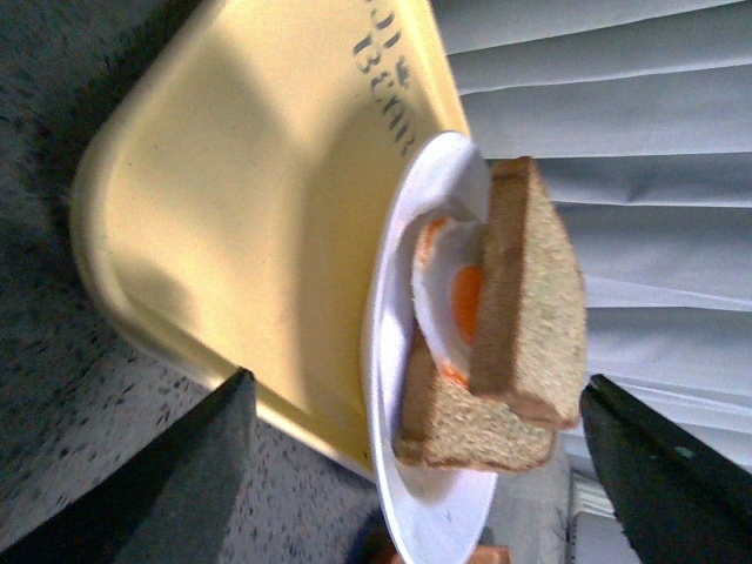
Q1. To keep clear of the slice at x=529, y=347, should the operator jog the gripper to the left or right, as seen in the camera image?
A1. left

Q2. With the gripper at the image centre, which of its sides is less likely to bump the slice at x=529, y=347, left or right?
A2. left

